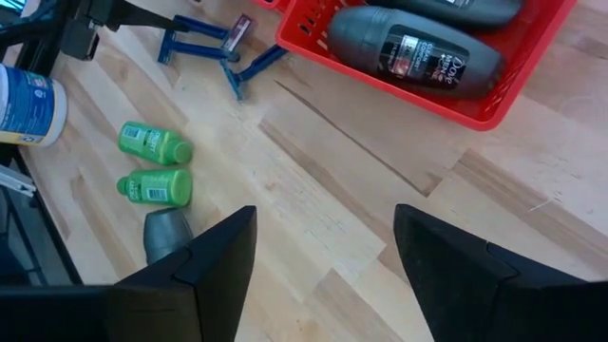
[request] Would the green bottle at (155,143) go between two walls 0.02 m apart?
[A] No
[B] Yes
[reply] A
